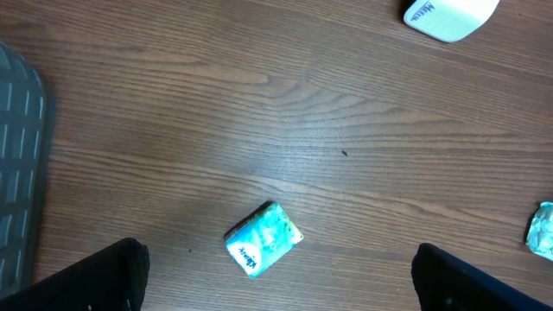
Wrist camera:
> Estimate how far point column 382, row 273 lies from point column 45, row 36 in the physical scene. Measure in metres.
Roughly 0.484 metres.
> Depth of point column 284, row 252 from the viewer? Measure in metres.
0.312 metres from the camera.
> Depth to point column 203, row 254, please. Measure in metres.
Looks like 0.325 metres.
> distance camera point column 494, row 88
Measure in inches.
That's 15.7 inches.
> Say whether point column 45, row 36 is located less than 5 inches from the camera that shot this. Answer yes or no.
no
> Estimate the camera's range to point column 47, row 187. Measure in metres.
About 0.300 metres from the camera.
